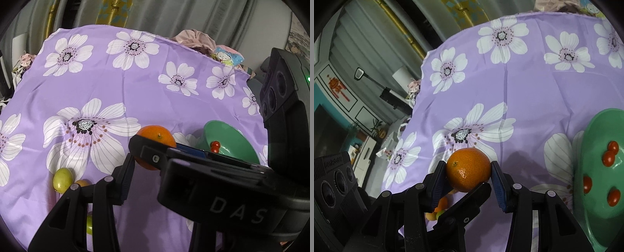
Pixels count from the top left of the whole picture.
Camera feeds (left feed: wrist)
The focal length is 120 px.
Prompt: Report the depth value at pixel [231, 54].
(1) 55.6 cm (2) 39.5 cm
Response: 1

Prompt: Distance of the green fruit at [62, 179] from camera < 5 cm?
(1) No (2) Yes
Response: 1

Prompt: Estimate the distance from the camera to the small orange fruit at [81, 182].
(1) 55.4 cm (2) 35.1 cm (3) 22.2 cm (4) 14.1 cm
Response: 4

